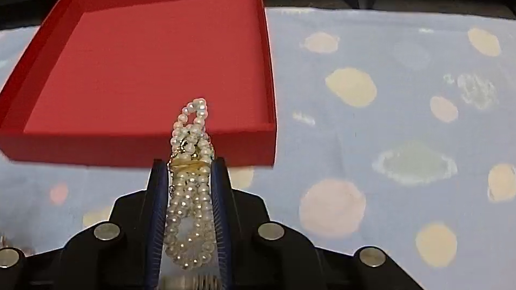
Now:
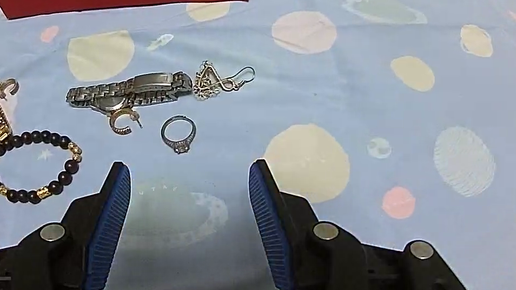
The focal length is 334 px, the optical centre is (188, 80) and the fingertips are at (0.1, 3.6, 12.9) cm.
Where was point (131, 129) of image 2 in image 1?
out of view
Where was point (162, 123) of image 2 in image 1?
out of view
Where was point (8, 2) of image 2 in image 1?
[8, 147]
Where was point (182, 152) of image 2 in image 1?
out of view
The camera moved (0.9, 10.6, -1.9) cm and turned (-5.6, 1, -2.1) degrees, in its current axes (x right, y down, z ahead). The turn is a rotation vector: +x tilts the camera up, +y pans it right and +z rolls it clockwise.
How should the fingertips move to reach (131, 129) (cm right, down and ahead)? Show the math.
Match in image 1: out of view, so can't triangulate
Depth by eye ≈ 19.9 cm
Right of the camera = (x - centre x) * depth / focal length = (131 - 188) * 19.9 / 334 = -3.4 cm
Down from the camera = (y - centre y) * depth / focal length = (129 - 80) * 19.9 / 334 = 2.9 cm
From the fingertips = (right, down, depth) - fingertips = (-3.4, 2.9, 19.9) - (0.1, 3.6, 12.9) = (-3.5, -0.7, 7.0) cm
Between the fingers? no
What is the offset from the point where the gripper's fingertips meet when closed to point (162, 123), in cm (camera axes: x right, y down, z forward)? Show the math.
Match in image 1: out of view, so can't triangulate
Depth by eye ≈ 19.8 cm
Right of the camera = (x - centre x) * depth / focal length = (162 - 188) * 19.8 / 334 = -1.5 cm
Down from the camera = (y - centre y) * depth / focal length = (123 - 80) * 19.8 / 334 = 2.5 cm
From the fingertips = (right, down, depth) - fingertips = (-1.5, 2.5, 19.8) - (0.1, 3.6, 12.9) = (-1.6, -1.1, 6.9) cm
Between the fingers? no
